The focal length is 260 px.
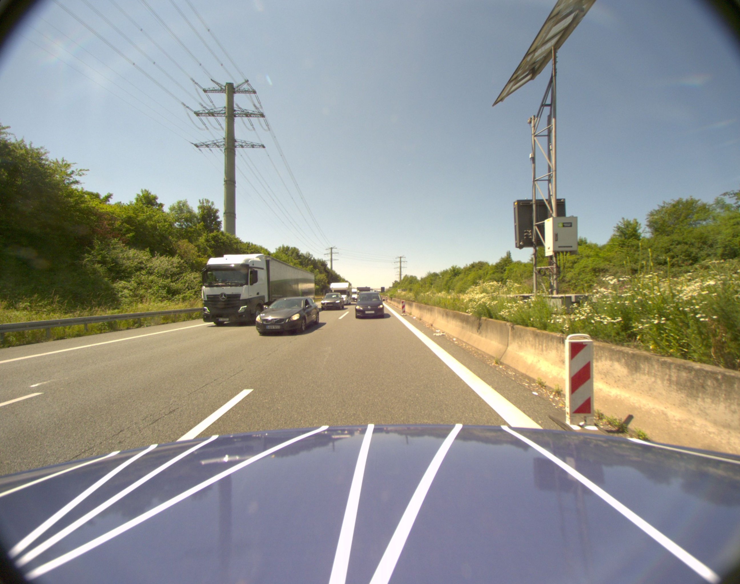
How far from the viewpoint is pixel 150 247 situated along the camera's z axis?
27.0 metres

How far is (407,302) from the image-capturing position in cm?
2073

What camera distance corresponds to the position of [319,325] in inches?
541

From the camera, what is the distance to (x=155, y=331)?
42.8ft

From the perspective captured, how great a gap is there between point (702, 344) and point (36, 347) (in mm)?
16852

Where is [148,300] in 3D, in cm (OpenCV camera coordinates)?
(-1659, 45, 1930)

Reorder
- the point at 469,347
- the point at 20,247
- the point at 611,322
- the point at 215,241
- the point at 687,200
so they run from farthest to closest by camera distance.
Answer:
the point at 215,241, the point at 687,200, the point at 20,247, the point at 469,347, the point at 611,322

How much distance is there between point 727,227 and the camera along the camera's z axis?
71.8ft

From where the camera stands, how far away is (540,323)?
4360 mm

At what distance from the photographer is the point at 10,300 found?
488 inches

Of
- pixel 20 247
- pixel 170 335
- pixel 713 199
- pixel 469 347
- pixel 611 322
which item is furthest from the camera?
pixel 713 199

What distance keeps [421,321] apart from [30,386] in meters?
12.7

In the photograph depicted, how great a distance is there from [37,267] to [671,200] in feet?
183

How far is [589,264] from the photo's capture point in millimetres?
31796

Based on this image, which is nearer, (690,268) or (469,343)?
(469,343)

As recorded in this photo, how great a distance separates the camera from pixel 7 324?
992 cm

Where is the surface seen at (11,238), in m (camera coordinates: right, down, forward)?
(-19.77, -3.10, 14.28)

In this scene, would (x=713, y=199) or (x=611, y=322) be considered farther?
(x=713, y=199)

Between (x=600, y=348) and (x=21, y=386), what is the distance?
10295mm

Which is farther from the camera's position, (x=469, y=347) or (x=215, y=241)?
(x=215, y=241)

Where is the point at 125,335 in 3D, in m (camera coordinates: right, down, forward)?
(-11.37, 1.86, 12.03)

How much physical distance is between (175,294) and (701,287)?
91.5 feet

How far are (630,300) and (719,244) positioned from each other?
1174 inches
